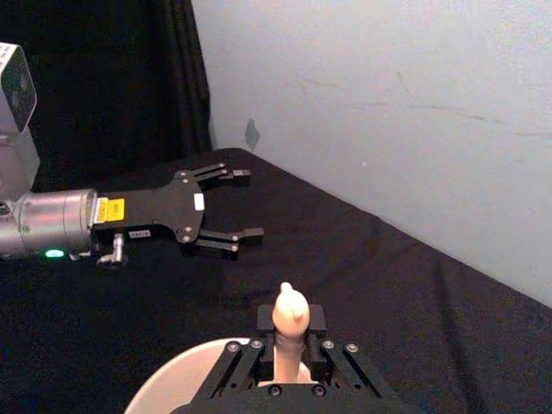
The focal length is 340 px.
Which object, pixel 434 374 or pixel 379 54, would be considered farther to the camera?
pixel 379 54

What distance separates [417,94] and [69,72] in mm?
746

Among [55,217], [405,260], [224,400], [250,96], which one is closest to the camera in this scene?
[224,400]

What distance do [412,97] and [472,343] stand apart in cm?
27.9

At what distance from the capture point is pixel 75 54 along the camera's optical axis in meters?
0.753

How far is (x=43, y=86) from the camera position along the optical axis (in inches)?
29.32

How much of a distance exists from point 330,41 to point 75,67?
0.602 meters

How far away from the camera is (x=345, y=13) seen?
0.452m

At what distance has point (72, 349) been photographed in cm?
33.5

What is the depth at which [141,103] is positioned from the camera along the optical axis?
0.869 meters

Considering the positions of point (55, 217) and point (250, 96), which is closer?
point (55, 217)

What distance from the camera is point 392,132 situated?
1.488 feet

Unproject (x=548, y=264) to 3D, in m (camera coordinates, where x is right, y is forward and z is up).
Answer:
(0.282, 0.345, -0.058)

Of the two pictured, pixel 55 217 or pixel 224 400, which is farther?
pixel 55 217

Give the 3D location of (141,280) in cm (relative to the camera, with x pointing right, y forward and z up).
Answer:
(-16.7, 42.5, -9.2)

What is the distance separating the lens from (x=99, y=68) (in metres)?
0.788

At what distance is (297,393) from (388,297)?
0.304 meters

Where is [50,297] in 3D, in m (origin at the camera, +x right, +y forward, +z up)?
(-0.267, 0.402, -0.107)

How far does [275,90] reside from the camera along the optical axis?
64.3cm

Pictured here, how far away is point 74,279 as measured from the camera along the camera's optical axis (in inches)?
16.95

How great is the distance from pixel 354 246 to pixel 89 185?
22.08 inches

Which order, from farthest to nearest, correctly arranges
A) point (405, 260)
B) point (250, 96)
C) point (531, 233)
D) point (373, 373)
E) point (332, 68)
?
point (250, 96)
point (332, 68)
point (405, 260)
point (531, 233)
point (373, 373)

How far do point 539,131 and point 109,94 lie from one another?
0.848 metres
